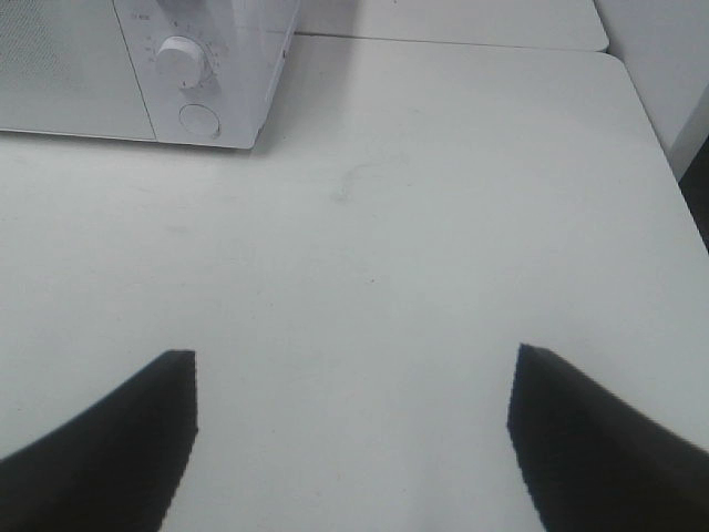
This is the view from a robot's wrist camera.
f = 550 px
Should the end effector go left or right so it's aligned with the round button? Left.
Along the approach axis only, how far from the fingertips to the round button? 16.1in.
